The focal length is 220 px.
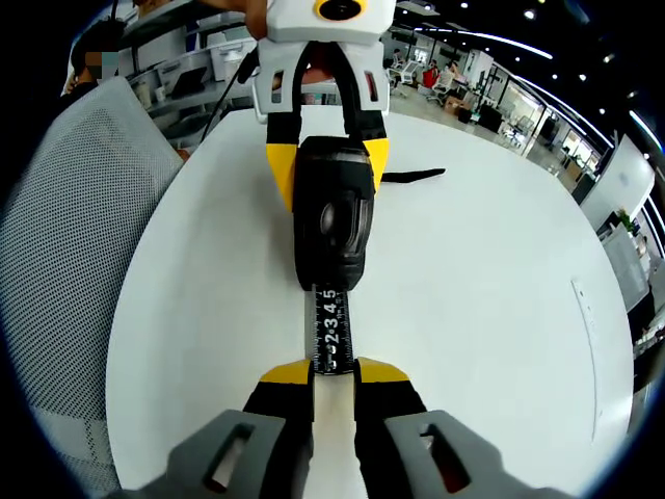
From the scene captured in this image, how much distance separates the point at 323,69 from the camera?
0.128 m

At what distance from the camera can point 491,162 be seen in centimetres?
35.6

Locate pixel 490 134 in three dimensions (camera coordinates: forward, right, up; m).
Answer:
(3.017, 3.023, 2.416)

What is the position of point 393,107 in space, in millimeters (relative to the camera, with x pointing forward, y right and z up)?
(2633, 832, 2227)

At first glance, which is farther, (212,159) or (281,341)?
(212,159)

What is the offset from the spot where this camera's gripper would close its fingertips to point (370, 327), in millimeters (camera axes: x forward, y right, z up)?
(19, 19, 13)

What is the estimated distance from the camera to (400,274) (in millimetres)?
171

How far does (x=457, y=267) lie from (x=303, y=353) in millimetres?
153

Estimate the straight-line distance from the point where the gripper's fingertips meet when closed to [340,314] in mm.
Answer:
27

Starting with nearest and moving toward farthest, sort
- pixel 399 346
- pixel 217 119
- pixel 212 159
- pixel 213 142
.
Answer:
pixel 399 346 < pixel 212 159 < pixel 213 142 < pixel 217 119

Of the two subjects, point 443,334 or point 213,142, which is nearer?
point 443,334

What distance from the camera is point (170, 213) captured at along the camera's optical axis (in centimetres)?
18.2

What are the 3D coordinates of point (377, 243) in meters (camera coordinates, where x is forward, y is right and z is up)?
(0.187, 0.035, 0.012)

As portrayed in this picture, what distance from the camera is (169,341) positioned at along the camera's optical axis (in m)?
0.117

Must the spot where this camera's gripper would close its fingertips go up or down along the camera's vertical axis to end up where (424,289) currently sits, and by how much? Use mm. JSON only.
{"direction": "up", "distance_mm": 36}

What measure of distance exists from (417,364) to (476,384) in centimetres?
5.8

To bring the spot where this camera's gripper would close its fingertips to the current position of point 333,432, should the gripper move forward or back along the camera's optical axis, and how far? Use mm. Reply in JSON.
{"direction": "back", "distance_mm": 23}

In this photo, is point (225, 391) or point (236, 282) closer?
point (225, 391)

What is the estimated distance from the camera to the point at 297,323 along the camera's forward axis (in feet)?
0.461

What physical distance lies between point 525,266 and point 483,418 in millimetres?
188

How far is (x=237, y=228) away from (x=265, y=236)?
0.029m

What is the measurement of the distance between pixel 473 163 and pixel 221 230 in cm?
41.6

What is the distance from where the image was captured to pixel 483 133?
9.486 feet

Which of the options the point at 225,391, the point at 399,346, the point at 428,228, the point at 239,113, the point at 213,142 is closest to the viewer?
the point at 225,391

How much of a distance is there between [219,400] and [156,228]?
180 millimetres

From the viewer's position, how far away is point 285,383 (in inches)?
3.11

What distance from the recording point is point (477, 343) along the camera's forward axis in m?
0.142
